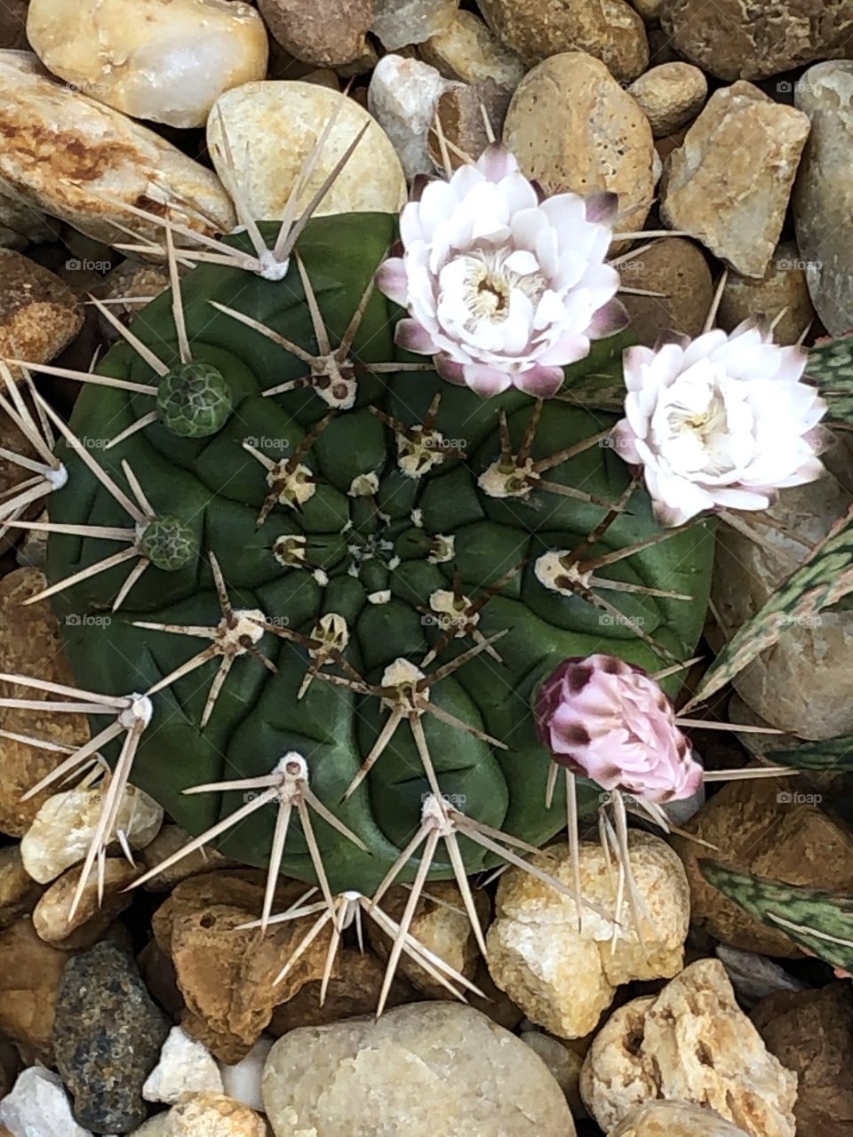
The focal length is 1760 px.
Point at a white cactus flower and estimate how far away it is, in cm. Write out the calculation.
Location: (504, 277)
Endpoints: (402, 216), (609, 334)
Size in pixels = √((609 − 402)² + (334 − 216)²) = 238 px
Real size ≈ 3.9 cm
Depth = focal length × real size ÷ size in pixels = 1760 × 3.9 ÷ 238 = 28.8 cm
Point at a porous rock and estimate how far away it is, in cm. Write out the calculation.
Location: (587, 954)
Endpoints: (498, 986), (682, 872)
Size in pixels = √((682 − 498)² + (986 − 872)²) = 216 px
Real size ≈ 4.9 cm
Depth = focal length × real size ÷ size in pixels = 1760 × 4.9 ÷ 216 = 39.9 cm
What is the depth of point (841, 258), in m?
0.416
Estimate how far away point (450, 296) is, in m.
0.282
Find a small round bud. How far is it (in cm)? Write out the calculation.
Location: (194, 401)
Endpoints: (171, 433), (215, 368)
Size in pixels = √((215 − 171)² + (433 − 368)²) = 78 px
Real size ≈ 1.4 cm
Depth = focal length × real size ÷ size in pixels = 1760 × 1.4 ÷ 78 = 31.6 cm
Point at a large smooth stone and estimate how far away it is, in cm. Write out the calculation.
Location: (289, 142)
Endpoints: (210, 120), (405, 183)
Size in pixels = √((405 − 210)² + (183 − 120)²) = 205 px
Real size ≈ 4.8 cm
Depth = focal length × real size ÷ size in pixels = 1760 × 4.8 ÷ 205 = 41.2 cm
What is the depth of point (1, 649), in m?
0.409
